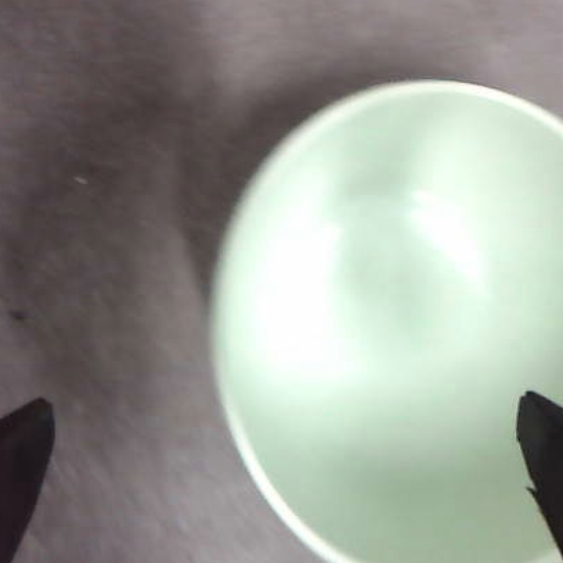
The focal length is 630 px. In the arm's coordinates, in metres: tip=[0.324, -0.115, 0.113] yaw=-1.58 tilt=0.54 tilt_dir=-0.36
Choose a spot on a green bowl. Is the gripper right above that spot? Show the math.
Green bowl: at (436, 255)
Spot straight below the gripper: (259, 397)
Gap right in the picture ≈ 0.070 m
Gap up in the picture ≈ 0.047 m
Picture right, in the arm's axes = (cos(yaw), sin(yaw)) = (cos(-1.58), sin(-1.58)) = (-0.009, -1.000)
Picture up, in the arm's axes = (-sin(yaw), cos(yaw)) = (1.000, -0.009)
Move = gap right × picture right + gap up × picture up = 0.070 × (-0.009, -1.000) + 0.047 × (1.000, -0.009) = (0.046, -0.070) m
New position = tip + move = (0.324, -0.115) + (0.046, -0.070) = (0.370, -0.185) m
Length of the move = √(0.046² + (-0.070)²) = 0.084 m
Lined up (within 0.02 m)? 0.084 ≥ 0.02, so no
